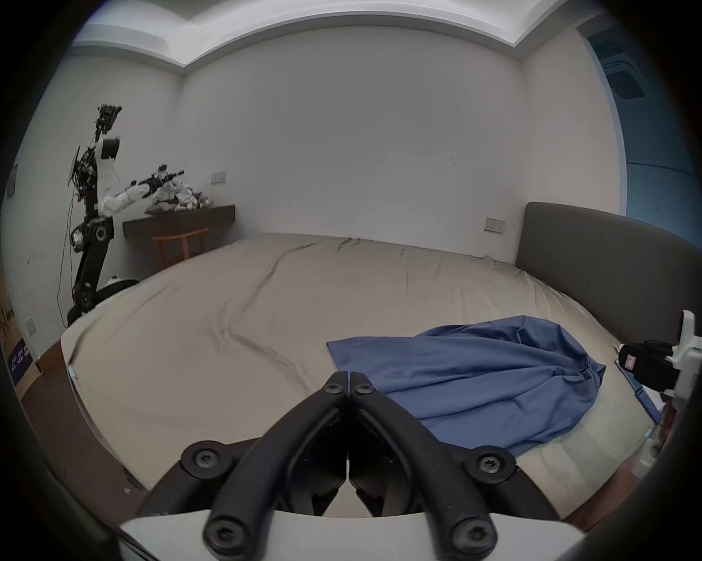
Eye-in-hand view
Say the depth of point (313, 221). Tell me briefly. Relative to the camera, point (313, 221) sits at a depth of 1431 mm.
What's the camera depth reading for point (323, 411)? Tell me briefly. Point (323, 411) lies at roughly 71 mm from the camera.
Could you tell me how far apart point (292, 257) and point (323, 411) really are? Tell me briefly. In the real scene, point (292, 257) and point (323, 411) are separated by 933 mm, point to point.
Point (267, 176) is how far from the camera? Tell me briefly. Along the camera's viewing axis, point (267, 176) is 1341 mm out.
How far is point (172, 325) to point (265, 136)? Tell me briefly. The distance of point (172, 325) from point (265, 136) is about 1477 mm.
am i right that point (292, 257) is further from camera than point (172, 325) Yes
